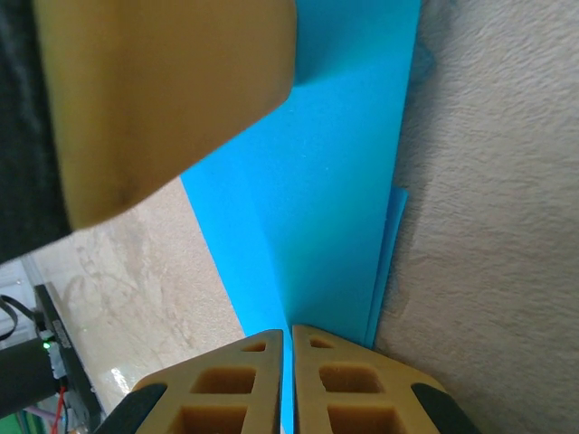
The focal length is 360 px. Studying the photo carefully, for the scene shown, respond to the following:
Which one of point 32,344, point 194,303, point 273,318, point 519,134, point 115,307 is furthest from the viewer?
point 32,344

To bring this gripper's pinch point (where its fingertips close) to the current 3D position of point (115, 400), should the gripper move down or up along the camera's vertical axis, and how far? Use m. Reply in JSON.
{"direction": "down", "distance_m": 0.107}

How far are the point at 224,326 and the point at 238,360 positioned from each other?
5.3 cm

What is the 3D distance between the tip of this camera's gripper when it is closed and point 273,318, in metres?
0.008

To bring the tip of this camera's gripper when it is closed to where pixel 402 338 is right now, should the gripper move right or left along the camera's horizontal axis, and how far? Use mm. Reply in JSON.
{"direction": "right", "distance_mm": 23}

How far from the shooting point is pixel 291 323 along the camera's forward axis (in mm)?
92

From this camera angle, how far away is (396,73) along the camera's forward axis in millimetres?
61

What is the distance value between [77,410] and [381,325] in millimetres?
383

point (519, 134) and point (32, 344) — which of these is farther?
point (32, 344)

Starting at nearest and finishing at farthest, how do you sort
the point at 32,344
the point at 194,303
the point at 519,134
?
the point at 519,134, the point at 194,303, the point at 32,344

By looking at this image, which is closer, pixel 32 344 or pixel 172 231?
pixel 172 231

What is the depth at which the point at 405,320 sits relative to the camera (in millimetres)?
71

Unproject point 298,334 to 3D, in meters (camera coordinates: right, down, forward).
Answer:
(0.003, 0.028, 0.084)

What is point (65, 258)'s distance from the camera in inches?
11.99

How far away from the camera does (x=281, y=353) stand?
0.077m

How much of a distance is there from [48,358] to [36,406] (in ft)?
0.277

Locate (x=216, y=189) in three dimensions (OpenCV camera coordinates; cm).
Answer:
(-2.0, -0.7, 10.3)

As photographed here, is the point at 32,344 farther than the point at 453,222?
Yes

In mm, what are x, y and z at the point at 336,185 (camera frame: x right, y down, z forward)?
(10, -6, 73)

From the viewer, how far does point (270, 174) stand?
8.6cm

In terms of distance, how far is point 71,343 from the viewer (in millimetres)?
361

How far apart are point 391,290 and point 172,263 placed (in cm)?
10.1

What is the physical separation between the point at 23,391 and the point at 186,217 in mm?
337

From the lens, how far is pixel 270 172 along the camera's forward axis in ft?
0.280

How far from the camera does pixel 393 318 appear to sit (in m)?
0.073

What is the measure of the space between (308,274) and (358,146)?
33mm

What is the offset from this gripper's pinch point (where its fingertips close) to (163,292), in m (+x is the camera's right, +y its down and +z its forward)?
(-0.056, 0.001, 0.065)
